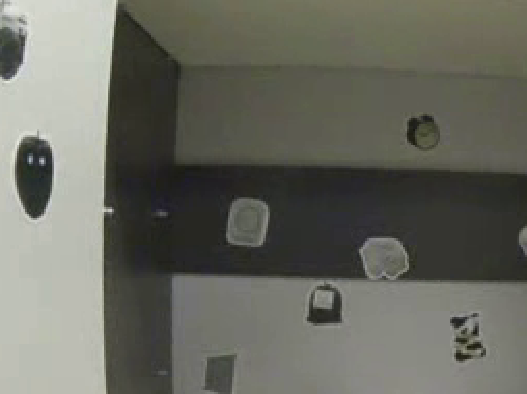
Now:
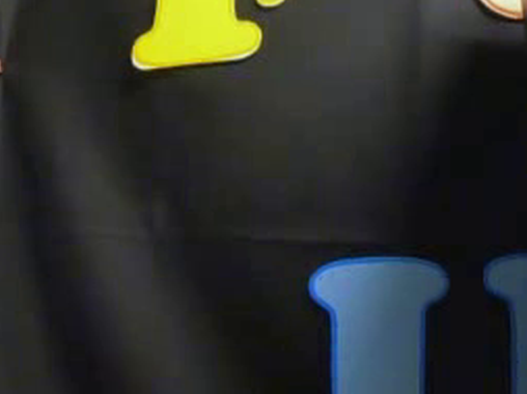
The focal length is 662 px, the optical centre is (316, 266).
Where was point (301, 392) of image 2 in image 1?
out of view
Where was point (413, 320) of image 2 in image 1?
hidden
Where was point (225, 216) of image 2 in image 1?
out of view
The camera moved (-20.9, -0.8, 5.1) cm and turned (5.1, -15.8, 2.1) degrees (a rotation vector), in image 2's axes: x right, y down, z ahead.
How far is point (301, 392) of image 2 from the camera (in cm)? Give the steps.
In image 1: out of view, so can't triangulate
Depth: about 80.2 cm
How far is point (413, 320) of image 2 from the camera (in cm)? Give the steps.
In image 1: hidden, so can't triangulate
Depth: about 78.3 cm
